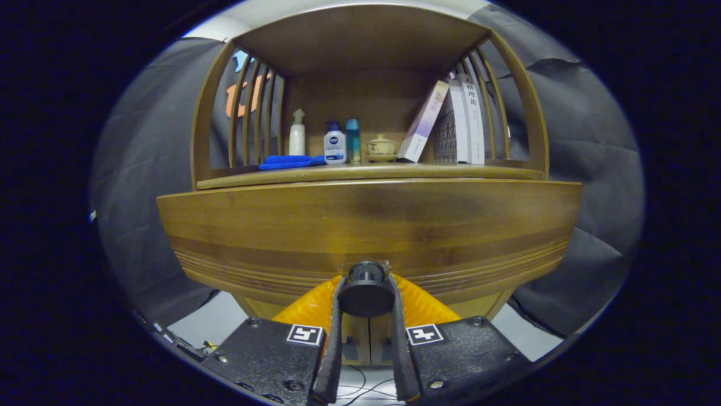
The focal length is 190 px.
Of the white spray bottle @ (x=297, y=133) and the blue cloth @ (x=288, y=161), the more remote from the camera is the white spray bottle.
Going straight from pixel (x=377, y=126) to the blue cloth @ (x=288, y=161) covers 11 in.
Pixel (x=517, y=137) and pixel (x=275, y=99) differ in depth, and the closer of them is pixel (x=275, y=99).
